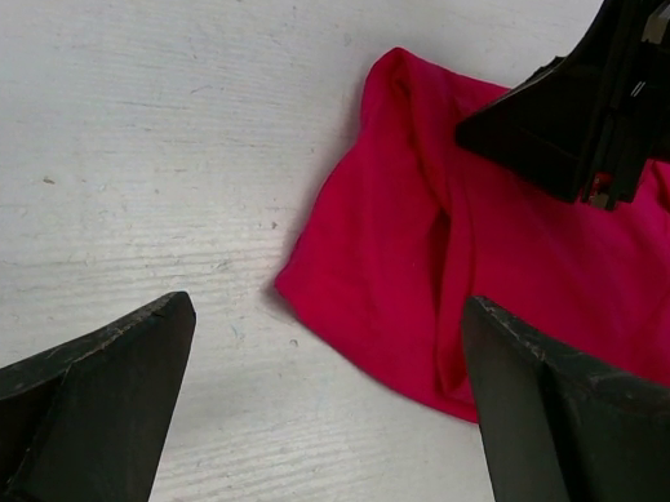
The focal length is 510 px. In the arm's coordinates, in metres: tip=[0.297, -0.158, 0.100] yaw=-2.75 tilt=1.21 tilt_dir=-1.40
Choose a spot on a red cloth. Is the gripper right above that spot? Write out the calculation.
Red cloth: pixel (652, 285)
Where the gripper would land: (233, 331)
Gap right in the image ≈ 0.254 m
Gap up in the image ≈ 0.039 m
Image right, in the arm's axes = (cos(yaw), sin(yaw)) = (cos(-2.75), sin(-2.75)) = (-0.924, -0.382)
Image up, in the arm's axes = (-sin(yaw), cos(yaw)) = (0.382, -0.924)
Move = gap right * image right + gap up * image up = 0.254 * (-0.924, -0.382) + 0.039 * (0.382, -0.924) = (-0.220, -0.133) m
Target = tip + move = (0.297, -0.158) + (-0.220, -0.133) = (0.077, -0.291) m
Length of the move = sqrt((-0.220)^2 + (-0.133)^2) = 0.257 m
Lined up (within 0.02 m)? 0.257 >= 0.02, so no
